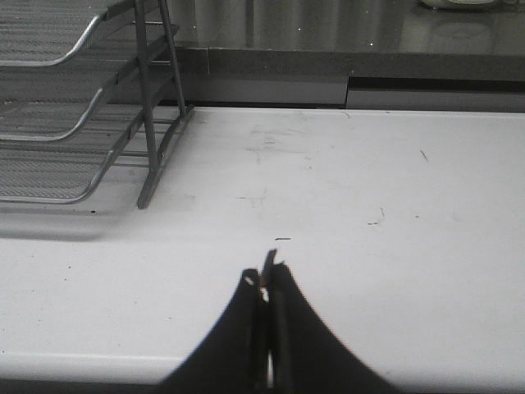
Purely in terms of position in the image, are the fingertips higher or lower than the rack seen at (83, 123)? lower
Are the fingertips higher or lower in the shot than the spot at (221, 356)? higher
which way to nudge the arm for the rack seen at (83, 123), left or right left
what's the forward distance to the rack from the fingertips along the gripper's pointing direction 244 millimeters
